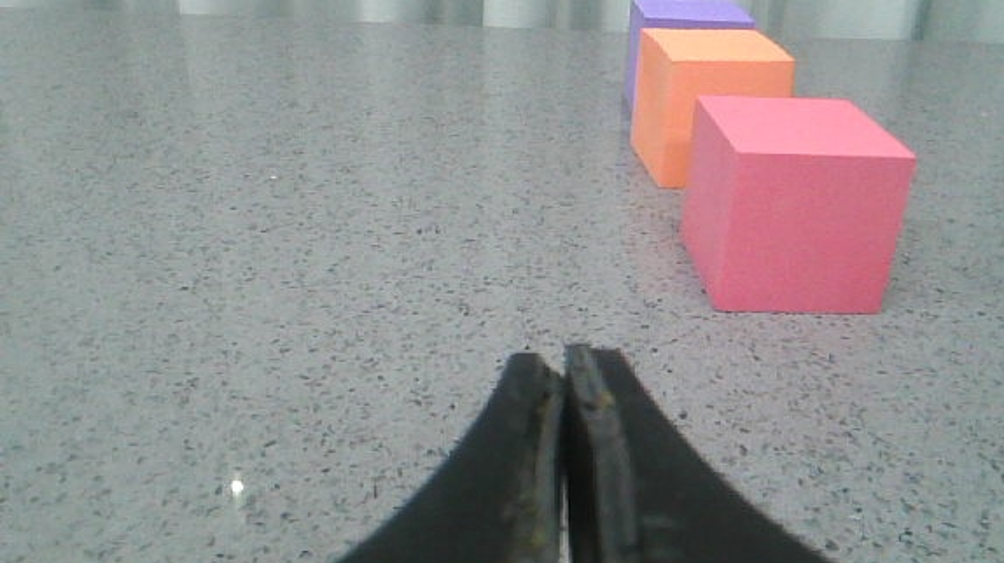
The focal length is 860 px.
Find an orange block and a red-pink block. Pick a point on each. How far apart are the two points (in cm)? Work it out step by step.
Orange block: pixel (683, 63), depth ≈ 37.9 cm
Red-pink block: pixel (798, 182), depth ≈ 28.4 cm
Offset across the image ≈ 6.1 cm
Depth offset = 37.9 − 28.4 = 9.5 cm
Distance = √(offset across the image² + depth offset²) = √(6.1² + 9.5²) = 11.3 cm
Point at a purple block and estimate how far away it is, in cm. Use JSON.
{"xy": [651, 11], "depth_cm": 48.2}
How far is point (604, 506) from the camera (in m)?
0.08
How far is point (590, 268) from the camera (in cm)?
32.6
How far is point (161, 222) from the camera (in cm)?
34.1
